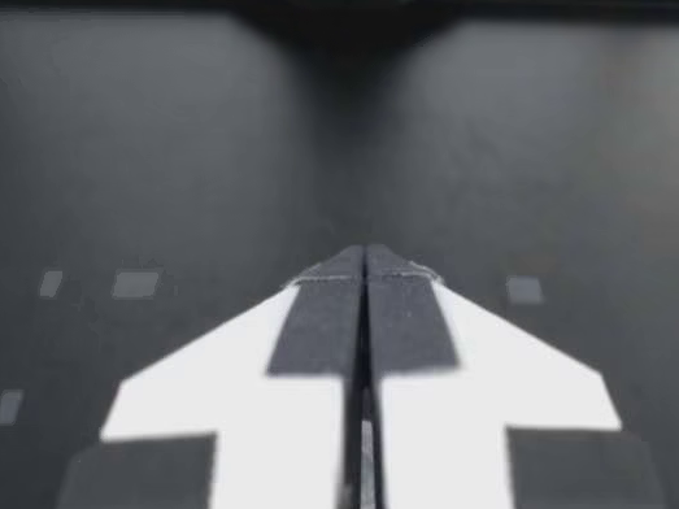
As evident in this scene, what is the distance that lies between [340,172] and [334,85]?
0.321 feet

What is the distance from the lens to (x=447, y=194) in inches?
20.19

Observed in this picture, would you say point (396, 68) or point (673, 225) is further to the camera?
point (396, 68)

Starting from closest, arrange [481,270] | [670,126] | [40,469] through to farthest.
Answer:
1. [40,469]
2. [481,270]
3. [670,126]

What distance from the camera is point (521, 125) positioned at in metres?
0.563

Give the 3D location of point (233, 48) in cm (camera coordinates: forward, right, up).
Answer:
(63.0, -8.1, 15.7)

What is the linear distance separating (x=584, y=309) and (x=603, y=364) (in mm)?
36

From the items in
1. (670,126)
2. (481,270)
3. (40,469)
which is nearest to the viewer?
(40,469)

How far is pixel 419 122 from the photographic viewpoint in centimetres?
56.4

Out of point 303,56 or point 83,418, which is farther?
point 303,56

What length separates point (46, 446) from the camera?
390 millimetres

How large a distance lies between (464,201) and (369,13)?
234mm

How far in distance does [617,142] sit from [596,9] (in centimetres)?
18.1

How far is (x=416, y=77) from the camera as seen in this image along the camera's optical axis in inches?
23.77

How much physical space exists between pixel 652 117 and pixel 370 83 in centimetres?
20.1

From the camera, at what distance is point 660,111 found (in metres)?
0.575

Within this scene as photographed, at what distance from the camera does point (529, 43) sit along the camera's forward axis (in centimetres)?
63.8

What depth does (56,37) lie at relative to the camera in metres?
0.641

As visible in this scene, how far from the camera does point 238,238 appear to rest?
1.594ft

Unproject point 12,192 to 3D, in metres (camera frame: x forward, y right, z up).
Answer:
(0.514, -0.200, 0.038)

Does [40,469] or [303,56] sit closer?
[40,469]

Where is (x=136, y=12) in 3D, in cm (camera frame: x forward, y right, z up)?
(66.7, -16.3, 19.5)

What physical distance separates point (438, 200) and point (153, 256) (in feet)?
0.566
